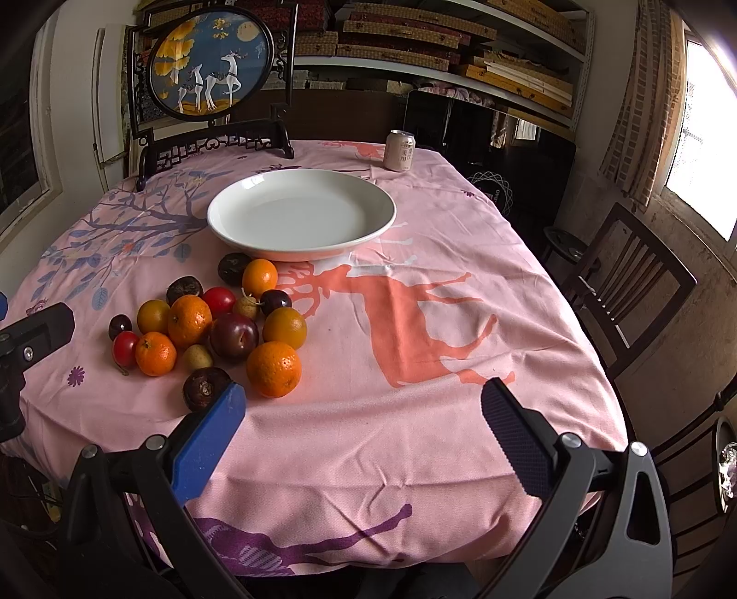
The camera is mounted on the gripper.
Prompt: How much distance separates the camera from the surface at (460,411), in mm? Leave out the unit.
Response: 196

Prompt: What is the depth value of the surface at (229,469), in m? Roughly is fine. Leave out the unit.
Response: 0.14

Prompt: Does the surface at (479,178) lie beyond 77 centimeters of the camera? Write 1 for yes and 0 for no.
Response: 1

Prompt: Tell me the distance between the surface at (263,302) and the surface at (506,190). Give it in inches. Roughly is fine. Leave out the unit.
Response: 55

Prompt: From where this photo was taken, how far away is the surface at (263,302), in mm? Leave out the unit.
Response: 237

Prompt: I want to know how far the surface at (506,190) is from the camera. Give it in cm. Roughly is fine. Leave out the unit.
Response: 124

